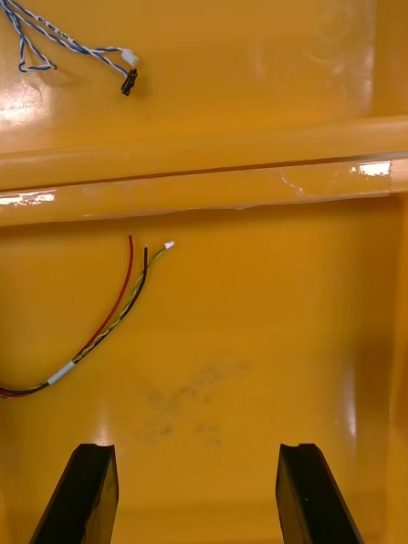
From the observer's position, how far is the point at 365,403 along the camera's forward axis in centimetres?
25.7

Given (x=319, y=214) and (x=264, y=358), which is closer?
(x=319, y=214)

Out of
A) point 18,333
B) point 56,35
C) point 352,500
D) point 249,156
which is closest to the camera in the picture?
point 249,156

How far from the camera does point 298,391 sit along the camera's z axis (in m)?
0.254

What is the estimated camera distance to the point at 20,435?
0.263m

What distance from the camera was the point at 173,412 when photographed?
0.258 metres

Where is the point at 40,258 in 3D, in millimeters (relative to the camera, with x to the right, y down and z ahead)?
(-106, -9, 232)

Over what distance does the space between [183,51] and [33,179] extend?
0.115 metres

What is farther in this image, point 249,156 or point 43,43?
point 43,43

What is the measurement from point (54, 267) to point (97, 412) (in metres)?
0.109

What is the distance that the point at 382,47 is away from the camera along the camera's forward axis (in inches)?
8.09

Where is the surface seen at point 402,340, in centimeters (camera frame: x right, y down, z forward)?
(13.2, 4.5, 23.8)

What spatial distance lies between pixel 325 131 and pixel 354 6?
0.103m

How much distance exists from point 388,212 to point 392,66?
0.271 feet

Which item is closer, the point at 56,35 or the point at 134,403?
the point at 56,35

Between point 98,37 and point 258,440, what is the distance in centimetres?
28.2

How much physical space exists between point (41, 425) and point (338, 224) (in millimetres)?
252

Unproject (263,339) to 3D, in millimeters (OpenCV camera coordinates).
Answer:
(40, 46, 245)

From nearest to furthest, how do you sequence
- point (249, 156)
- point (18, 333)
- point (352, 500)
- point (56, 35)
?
point (249, 156), point (56, 35), point (18, 333), point (352, 500)

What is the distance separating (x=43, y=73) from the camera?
0.207 metres

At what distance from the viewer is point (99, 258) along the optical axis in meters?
0.232

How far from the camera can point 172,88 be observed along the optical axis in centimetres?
20.9

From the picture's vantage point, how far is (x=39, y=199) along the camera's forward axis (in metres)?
0.161
